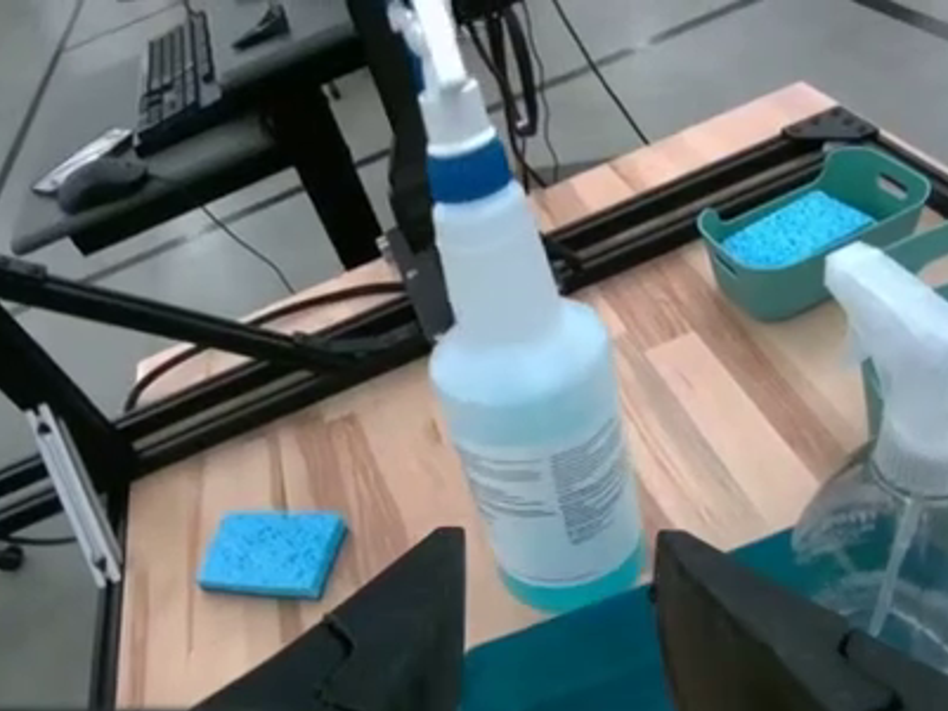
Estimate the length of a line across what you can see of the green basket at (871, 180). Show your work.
Real size ≈ 16.8 cm
Opposite edges: (715, 278), (926, 182)
Apparent size = sqrt((926 - 715)^2 + (278 - 182)^2) = 232 px
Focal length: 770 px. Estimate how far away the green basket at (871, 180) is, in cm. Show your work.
Distance = focal length * real size / apparent size = 770 * 16.8 / 232 = 55.8 cm
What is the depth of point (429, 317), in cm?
67.6
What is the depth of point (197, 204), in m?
0.99
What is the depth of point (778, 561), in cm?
40.8
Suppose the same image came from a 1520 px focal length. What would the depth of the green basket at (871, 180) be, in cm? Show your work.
Distance = focal length * real size / apparent size = 1520 * 16.8 / 232 = 110.1 cm
